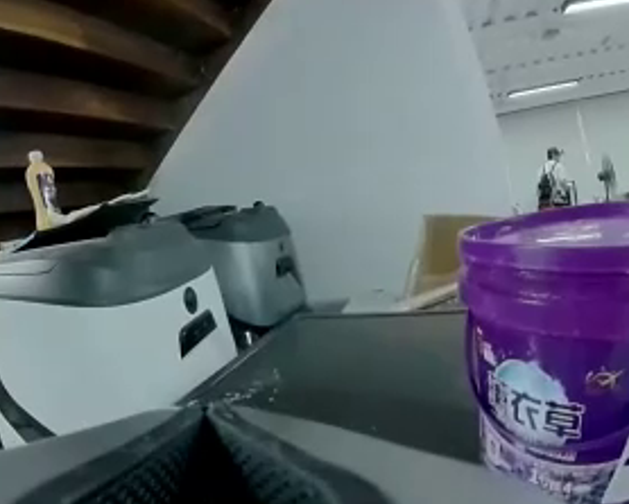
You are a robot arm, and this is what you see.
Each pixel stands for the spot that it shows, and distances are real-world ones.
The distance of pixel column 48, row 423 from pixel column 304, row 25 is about 66.3 in.
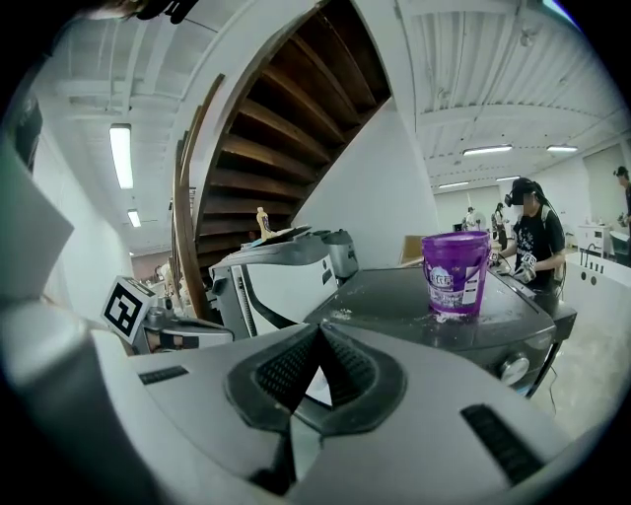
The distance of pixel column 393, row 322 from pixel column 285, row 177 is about 62.7 in.
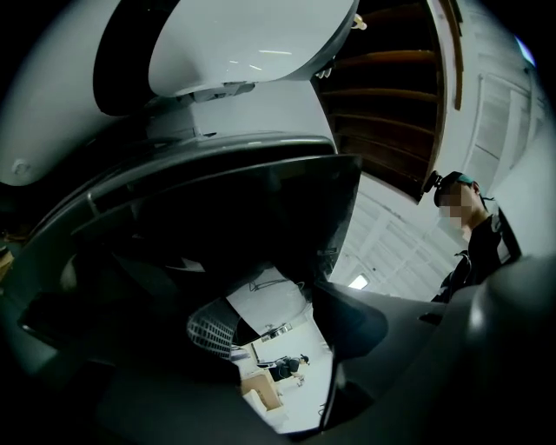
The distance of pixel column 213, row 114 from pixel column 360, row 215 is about 94.9 in.
